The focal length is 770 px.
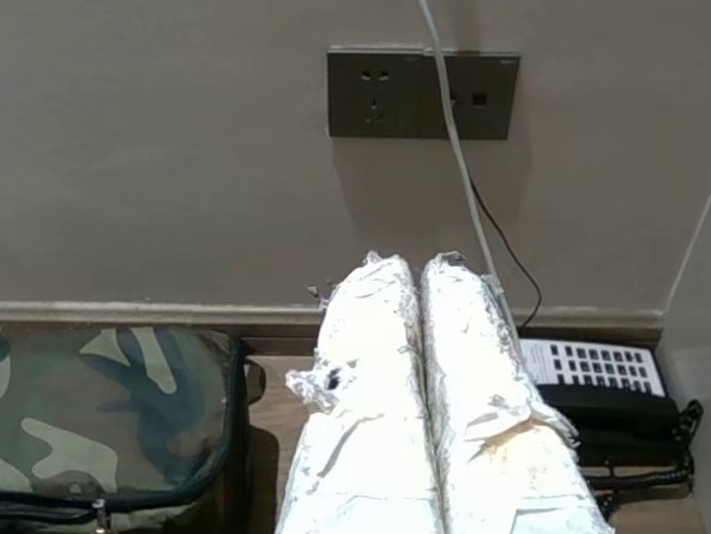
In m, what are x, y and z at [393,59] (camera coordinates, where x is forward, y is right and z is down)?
(0.734, 0.035, -0.189)

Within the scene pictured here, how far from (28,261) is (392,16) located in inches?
20.39

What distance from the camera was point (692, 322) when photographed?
881 mm

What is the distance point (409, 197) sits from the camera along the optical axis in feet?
2.784

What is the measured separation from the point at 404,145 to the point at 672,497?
487 millimetres

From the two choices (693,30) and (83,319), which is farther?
(83,319)

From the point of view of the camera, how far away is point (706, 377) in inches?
32.76

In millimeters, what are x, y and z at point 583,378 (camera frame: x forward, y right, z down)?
(913, 270, 134)

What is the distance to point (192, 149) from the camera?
81.2cm

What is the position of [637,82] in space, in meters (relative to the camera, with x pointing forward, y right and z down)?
(0.757, 0.269, -0.174)

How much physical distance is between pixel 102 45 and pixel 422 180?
0.341 m

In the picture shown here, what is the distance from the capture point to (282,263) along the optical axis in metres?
0.918

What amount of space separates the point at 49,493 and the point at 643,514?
2.012 ft

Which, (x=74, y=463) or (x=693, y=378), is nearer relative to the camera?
(x=74, y=463)

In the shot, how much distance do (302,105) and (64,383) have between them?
0.355 metres

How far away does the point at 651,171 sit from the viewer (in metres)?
0.825

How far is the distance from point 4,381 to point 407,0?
20.37 inches

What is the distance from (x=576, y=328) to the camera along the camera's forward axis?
3.172 ft

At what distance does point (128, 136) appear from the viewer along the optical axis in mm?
802

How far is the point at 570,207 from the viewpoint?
2.810 feet

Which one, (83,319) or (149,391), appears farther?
(83,319)
